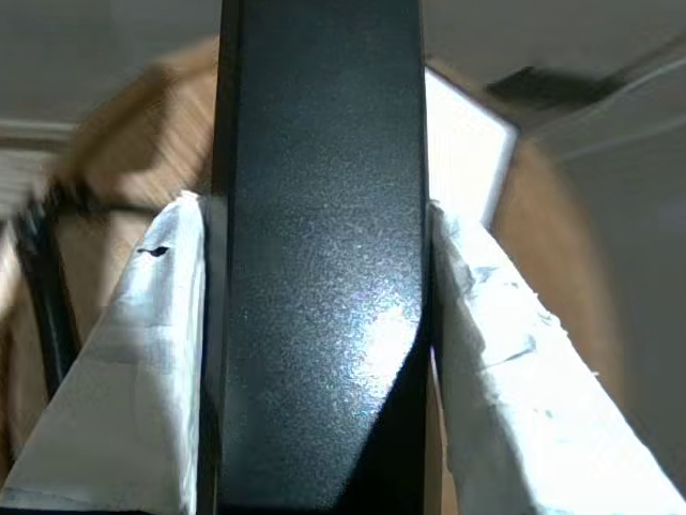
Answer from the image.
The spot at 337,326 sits 9.7cm from the camera.
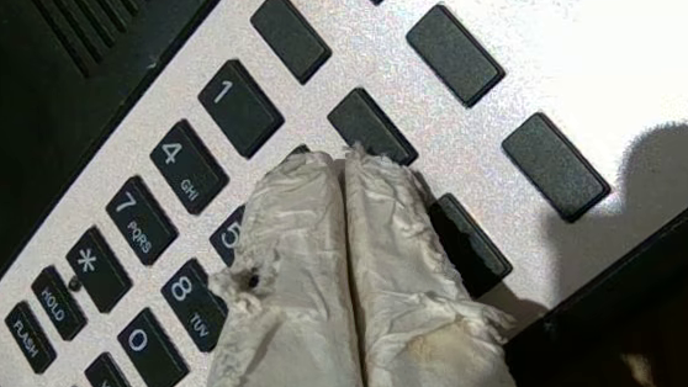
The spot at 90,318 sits 15.4cm from the camera.
